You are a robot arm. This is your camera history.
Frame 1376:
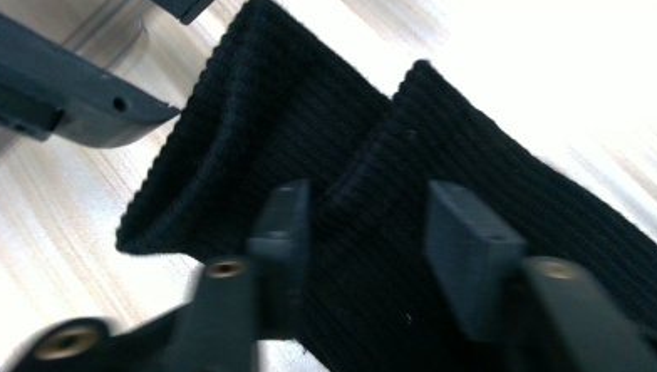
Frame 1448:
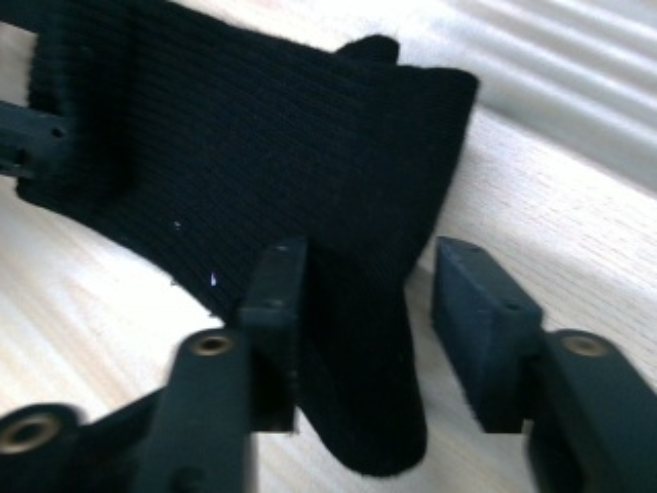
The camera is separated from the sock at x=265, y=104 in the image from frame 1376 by 4 in.
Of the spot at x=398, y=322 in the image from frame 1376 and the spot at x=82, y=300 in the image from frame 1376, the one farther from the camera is the spot at x=82, y=300 in the image from frame 1376.
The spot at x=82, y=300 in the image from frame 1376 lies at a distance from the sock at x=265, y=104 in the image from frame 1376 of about 4 in.
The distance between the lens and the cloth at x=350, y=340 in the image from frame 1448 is 4 in.
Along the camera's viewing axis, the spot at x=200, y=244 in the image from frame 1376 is 4 in out.
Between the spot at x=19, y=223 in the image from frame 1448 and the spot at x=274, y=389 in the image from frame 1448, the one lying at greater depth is the spot at x=19, y=223 in the image from frame 1448.
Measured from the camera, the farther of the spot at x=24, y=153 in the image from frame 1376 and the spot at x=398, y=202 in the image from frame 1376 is the spot at x=24, y=153 in the image from frame 1376.
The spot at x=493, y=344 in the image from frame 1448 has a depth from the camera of 3 in.
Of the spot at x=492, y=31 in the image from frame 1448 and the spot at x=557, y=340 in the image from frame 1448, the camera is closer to the spot at x=557, y=340 in the image from frame 1448.
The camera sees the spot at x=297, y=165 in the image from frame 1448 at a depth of 4 in.
